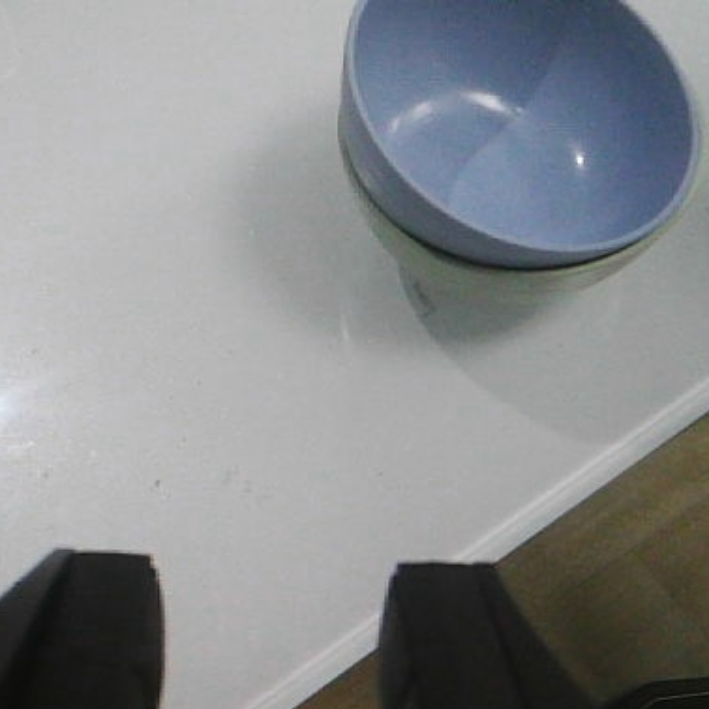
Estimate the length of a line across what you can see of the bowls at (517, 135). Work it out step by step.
Physical size ≈ 13.1 cm
Opposite edges: (340, 135), (696, 135)
Size in the image = 696 - 340 = 356 px
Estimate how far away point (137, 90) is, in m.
0.43
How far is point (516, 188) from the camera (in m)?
0.38
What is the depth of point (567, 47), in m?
0.37
